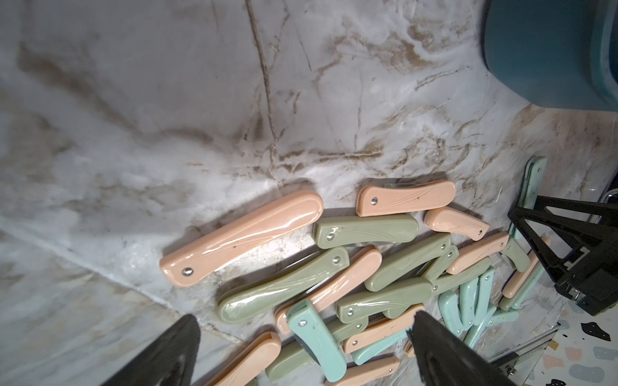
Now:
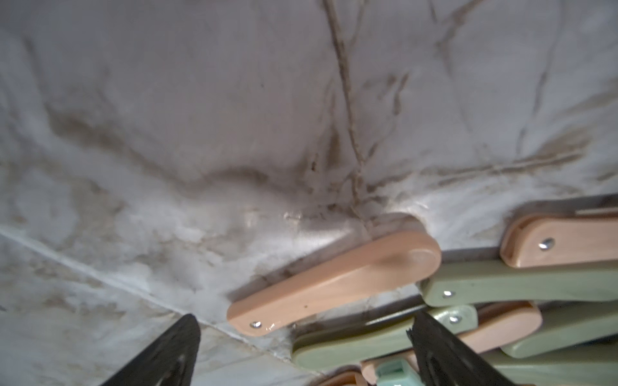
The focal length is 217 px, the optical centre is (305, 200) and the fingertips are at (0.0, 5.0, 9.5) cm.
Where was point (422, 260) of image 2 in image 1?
[313, 207]
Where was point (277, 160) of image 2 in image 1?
[221, 128]
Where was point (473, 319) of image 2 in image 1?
[346, 259]
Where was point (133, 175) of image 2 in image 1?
[93, 119]
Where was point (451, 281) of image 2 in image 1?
[330, 225]
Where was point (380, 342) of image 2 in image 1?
[290, 283]
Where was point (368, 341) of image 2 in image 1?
[281, 283]
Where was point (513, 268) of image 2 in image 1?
[361, 217]
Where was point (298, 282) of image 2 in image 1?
[229, 228]
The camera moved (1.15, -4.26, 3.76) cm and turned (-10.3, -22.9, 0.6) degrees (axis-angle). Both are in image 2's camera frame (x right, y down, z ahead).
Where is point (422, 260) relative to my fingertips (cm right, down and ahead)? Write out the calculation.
Match in image 1: (313, 207)
Lens distortion: small
Without the rotation = (313, 207) rotated by (10.3, 22.9, -0.6) degrees = (407, 165)
Disparity in y = 165 - 260 = -95 px
Pixels from centre = 165 - 200 = -35 px
Depth = (focal length * move down - pixels from centre * move ahead) / disparity = (217 * (-4.26) - (-35) * 3.76) / (-95) = (-924.42 - (-131.6)) / (-95) = -792.82 / (-95) = 8.3 cm
Right of the camera = (x - centre x) * depth / focal length = (422 - 305) * 8.3 / 217 = 4.5 cm
Down from the camera = (y - centre y) * depth / focal length = (260 - 200) * 8.3 / 217 = 2.3 cm
Offset = (right, down, depth) - fingertips = (4.5, 2.3, 8.3) - (0.0, 5.0, 9.5) = (4.5, -2.7, -1.2) cm
Between the fingers? no
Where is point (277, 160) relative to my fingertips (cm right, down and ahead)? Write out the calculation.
Match in image 1: (221, 128)
Lens distortion: small
Without the rotation = (221, 128) rotated by (10.3, 22.9, -0.6) degrees = (308, 89)
Disparity in y = 89 - 160 = -71 px
Pixels from centre = 89 - 200 = -111 px
Depth = (focal length * move down - pixels from centre * move ahead) / disparity = (217 * (-4.26) - (-111) * 3.76) / (-71) = (-924.42 - (-417.36)) / (-71) = -507.06 / (-71) = 7.1 cm
Right of the camera = (x - centre x) * depth / focal length = (277 - 305) * 7.1 / 217 = -0.9 cm
Down from the camera = (y - centre y) * depth / focal length = (160 - 200) * 7.1 / 217 = -1.3 cm
Offset = (right, down, depth) - fingertips = (-0.9, -1.3, 7.1) - (0.0, 5.0, 9.5) = (-0.9, -6.3, -2.4) cm
Between the fingers? no
